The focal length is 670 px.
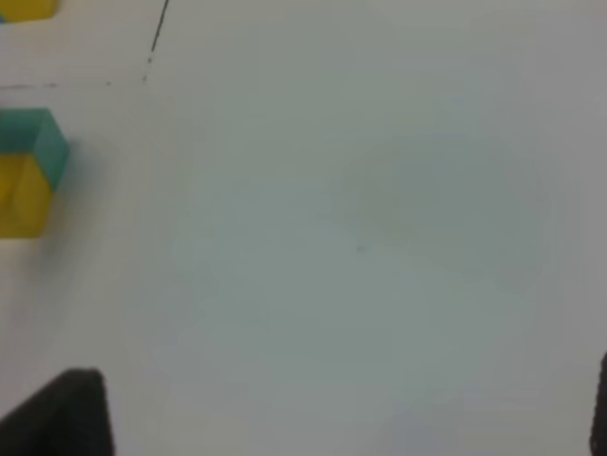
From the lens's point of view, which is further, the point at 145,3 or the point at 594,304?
the point at 145,3

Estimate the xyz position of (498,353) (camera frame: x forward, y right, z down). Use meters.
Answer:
(0.302, 0.087, 0.056)

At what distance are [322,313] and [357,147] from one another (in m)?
0.109

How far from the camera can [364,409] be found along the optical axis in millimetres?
292

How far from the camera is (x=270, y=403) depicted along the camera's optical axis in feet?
0.977

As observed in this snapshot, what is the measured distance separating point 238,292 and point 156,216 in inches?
2.72

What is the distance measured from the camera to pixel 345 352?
0.309m

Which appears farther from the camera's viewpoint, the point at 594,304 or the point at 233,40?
the point at 233,40

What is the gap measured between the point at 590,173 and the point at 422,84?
0.112m

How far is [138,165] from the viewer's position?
38.9 cm

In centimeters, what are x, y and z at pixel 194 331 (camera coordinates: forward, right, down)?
(32.2, -5.2, 4.9)

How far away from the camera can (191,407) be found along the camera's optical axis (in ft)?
0.985

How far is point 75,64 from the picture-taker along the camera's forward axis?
448mm

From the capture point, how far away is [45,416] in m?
0.099

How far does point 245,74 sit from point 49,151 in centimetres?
12.6

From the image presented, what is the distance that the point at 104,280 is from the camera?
0.344 metres

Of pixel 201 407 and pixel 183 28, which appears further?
pixel 183 28
